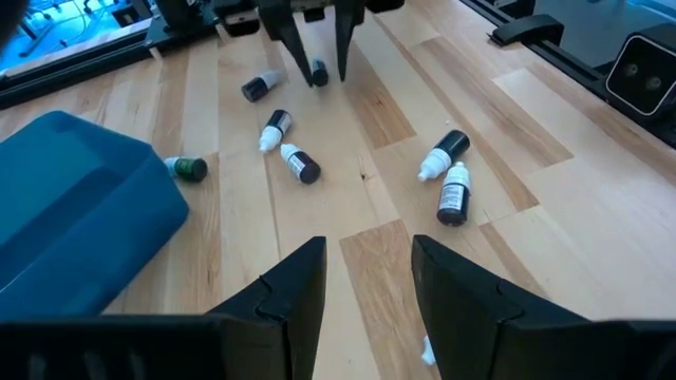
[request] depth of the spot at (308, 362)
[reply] 80 millimeters.
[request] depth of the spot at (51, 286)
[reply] 208 millimeters.
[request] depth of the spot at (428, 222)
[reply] 233 millimeters.
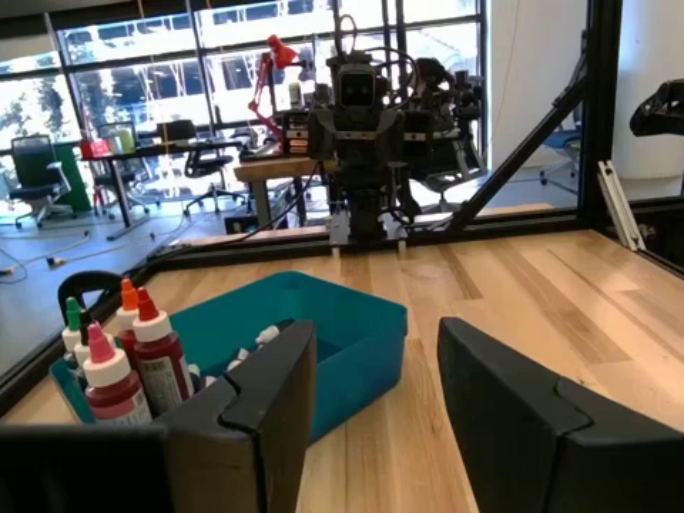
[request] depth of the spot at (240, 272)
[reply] 723 millimeters.
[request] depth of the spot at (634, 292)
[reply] 520 millimeters.
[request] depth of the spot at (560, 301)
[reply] 520 millimeters.
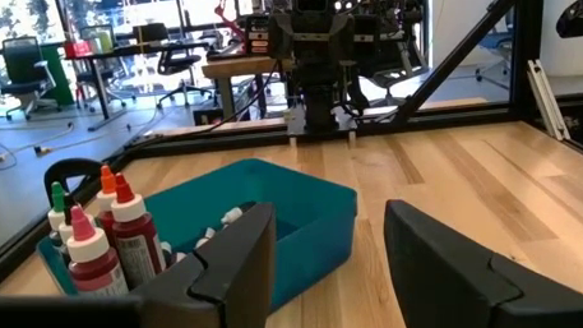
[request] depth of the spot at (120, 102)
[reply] 4471 millimeters.
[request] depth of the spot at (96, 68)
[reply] 4279 millimeters.
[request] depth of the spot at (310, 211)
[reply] 456 millimeters.
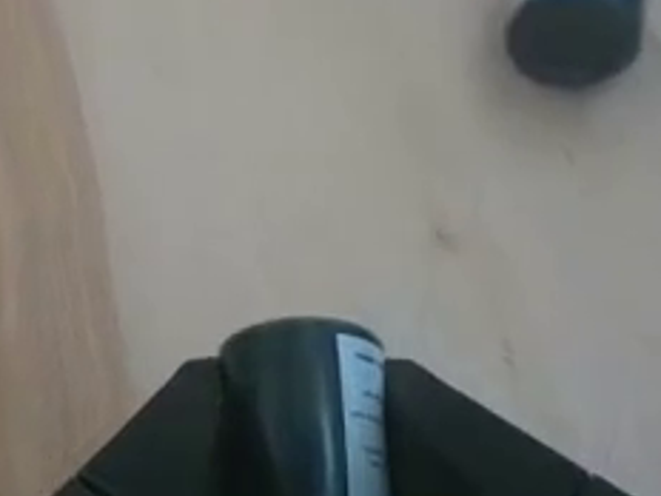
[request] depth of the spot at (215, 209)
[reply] 122 millimeters.
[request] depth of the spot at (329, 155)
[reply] 129 millimeters.
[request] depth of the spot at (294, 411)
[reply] 92 millimeters.
